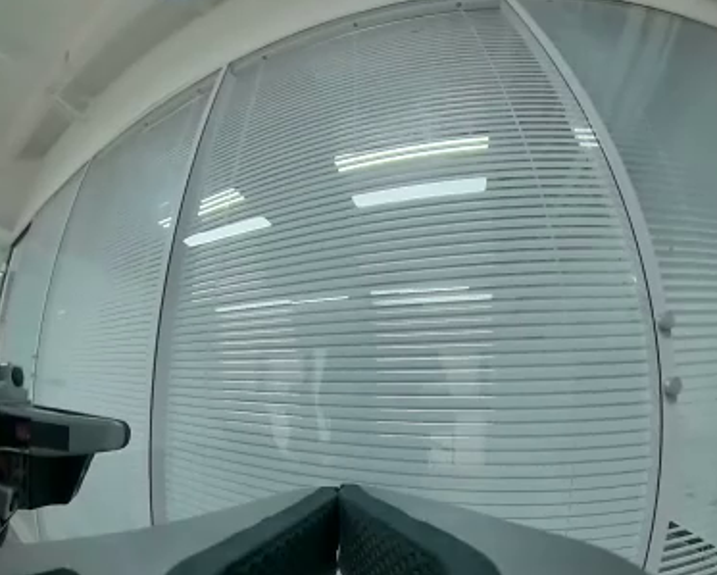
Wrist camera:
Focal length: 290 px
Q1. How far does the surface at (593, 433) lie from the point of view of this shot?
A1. The depth is 35.6cm.

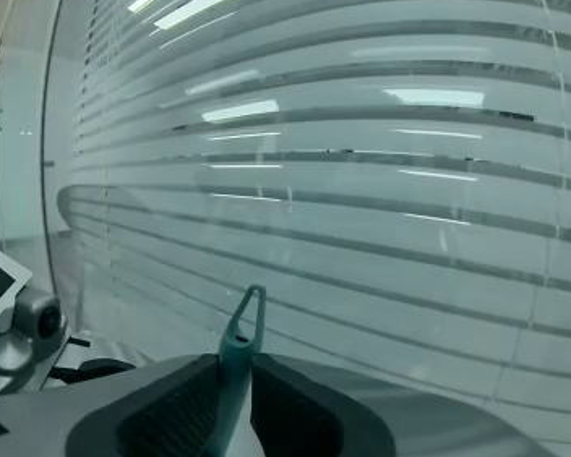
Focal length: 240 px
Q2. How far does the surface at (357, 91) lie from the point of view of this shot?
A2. The depth is 11.4cm.

